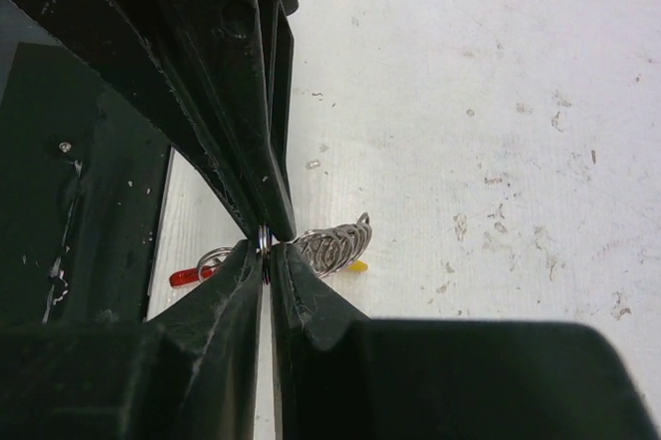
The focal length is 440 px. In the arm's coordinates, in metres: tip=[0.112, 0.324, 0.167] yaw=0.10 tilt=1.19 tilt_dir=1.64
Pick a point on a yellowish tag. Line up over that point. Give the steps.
Yellowish tag: at (357, 267)
Going straight down, the gripper lands at: (264, 252)
Offset right in the picture ≈ 0.076 m
Offset up in the picture ≈ 0.023 m (as if seen from straight overhead; perspective puts the point's pixel below the landing spot)
Picture right, in the arm's axes = (cos(yaw), sin(yaw)) = (cos(0.10), sin(0.10)) = (0.995, 0.100)
Picture up, in the arm's axes = (-sin(yaw), cos(yaw)) = (-0.100, 0.995)
Move = offset right × picture right + offset up × picture up = 0.076 × (0.995, 0.100) + 0.023 × (-0.100, 0.995) = (0.073, 0.030) m
Target = tip + move = (0.112, 0.324) + (0.073, 0.030) = (0.185, 0.354) m
Length of the move = √(0.073² + 0.030²) = 0.079 m
Lined up before the move (within 0.02 m)? 0.079 ≥ 0.02, so no
